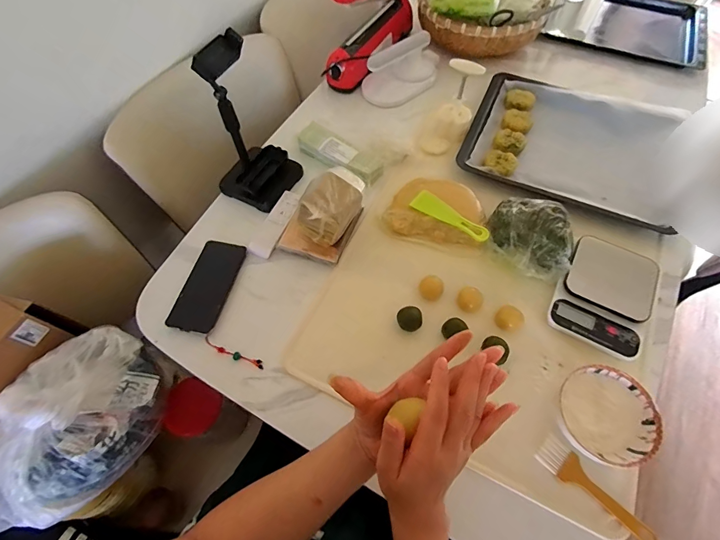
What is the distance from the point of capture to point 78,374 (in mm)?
533

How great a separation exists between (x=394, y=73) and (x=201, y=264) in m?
0.596

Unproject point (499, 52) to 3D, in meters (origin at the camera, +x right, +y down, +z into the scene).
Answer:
(0.320, -0.500, 0.841)

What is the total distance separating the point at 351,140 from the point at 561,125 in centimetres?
43.8

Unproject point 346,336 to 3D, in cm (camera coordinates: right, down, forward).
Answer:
(-2.1, 10.2, 56.0)

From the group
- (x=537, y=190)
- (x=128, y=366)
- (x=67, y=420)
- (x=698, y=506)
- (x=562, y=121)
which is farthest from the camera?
(x=698, y=506)

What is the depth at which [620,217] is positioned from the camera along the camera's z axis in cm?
64.5

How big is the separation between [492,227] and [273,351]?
40.7 centimetres

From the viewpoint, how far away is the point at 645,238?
61.8 centimetres

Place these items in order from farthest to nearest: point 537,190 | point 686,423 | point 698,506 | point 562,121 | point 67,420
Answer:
point 686,423 → point 698,506 → point 562,121 → point 537,190 → point 67,420

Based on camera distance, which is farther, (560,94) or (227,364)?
(560,94)

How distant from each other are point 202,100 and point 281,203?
1.020ft

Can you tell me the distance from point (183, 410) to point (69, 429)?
169 mm

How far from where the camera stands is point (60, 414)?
47.7 centimetres

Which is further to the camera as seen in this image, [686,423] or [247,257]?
[686,423]

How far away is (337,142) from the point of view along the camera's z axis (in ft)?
2.306

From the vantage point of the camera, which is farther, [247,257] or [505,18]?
[505,18]

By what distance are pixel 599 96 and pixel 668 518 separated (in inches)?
46.24

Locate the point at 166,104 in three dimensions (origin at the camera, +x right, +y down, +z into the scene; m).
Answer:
(-0.376, -0.322, 0.712)

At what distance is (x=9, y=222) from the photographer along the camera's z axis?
573 millimetres

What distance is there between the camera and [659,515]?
1051mm

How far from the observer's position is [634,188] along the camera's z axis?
0.678 m

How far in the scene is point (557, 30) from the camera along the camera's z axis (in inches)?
35.53
